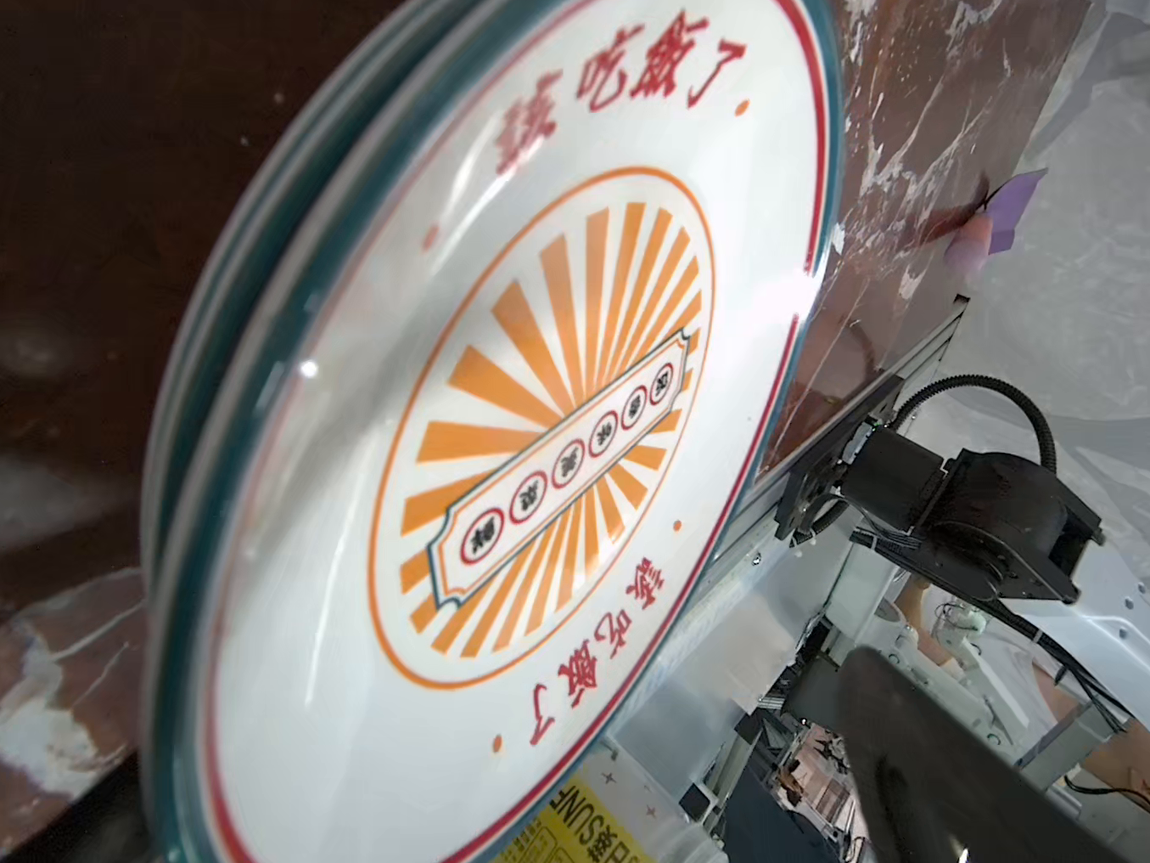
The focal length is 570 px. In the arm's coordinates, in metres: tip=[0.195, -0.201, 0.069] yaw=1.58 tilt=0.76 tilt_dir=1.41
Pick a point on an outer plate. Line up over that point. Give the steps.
Outer plate: pixel (305, 157)
Where the gripper would land: (437, 555)
Error right in the image ≈ -0.011 m
Error up in the image ≈ 0.077 m
Image right, in the arm's axes = (cos(yaw), sin(yaw)) = (cos(1.58), sin(1.58)) = (-0.009, 1.000)
Image up, in the arm's axes = (-sin(yaw), cos(yaw)) = (-1.000, -0.009)
Move = error right · image right + error up · image up = -0.011 · (-0.009, 1.000) + 0.077 · (-1.000, -0.009) = (-0.077, -0.012) m
New position = tip + move = (0.195, -0.201) + (-0.077, -0.012) = (0.118, -0.213) m
Distance to move = √((-0.077)² + (-0.012)²) = 0.078 m
Already lined up (within 0.02 m)? 0.078 ≥ 0.02, so no
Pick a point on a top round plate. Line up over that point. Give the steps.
Top round plate: pixel (491, 419)
Where the gripper would land: (437, 555)
Error right in the image ≈ 0.016 m
Error up in the image ≈ 0.023 m
Image right, in the arm's axes = (cos(yaw), sin(yaw)) = (cos(1.58), sin(1.58)) = (-0.009, 1.000)
Image up, in the arm's axes = (-sin(yaw), cos(yaw)) = (-1.000, -0.009)
Move = error right · image right + error up · image up = 0.016 · (-0.009, 1.000) + 0.023 · (-1.000, -0.009) = (-0.023, 0.016) m
New position = tip + move = (0.195, -0.201) + (-0.023, 0.016) = (0.172, -0.185) m
Distance to move = √((-0.023)² + 0.016²) = 0.028 m
Already lined up (within 0.02 m)? 0.028 ≥ 0.02, so no
